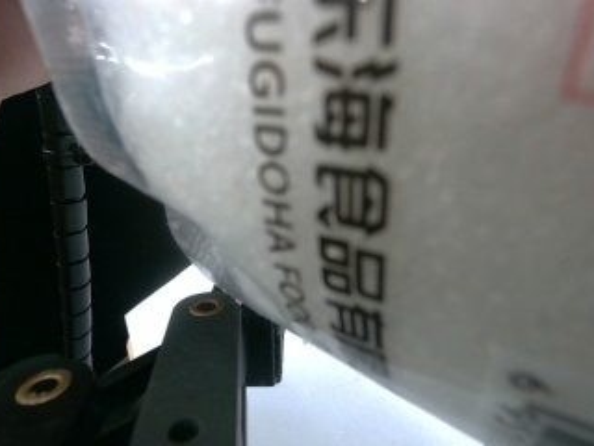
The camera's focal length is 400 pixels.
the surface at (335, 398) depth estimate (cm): 24.2
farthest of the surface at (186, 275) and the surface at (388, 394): surface at (186, 275)
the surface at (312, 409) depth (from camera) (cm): 24.3
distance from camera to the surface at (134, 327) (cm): 38.6
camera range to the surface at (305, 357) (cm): 27.3
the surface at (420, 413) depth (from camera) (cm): 21.3
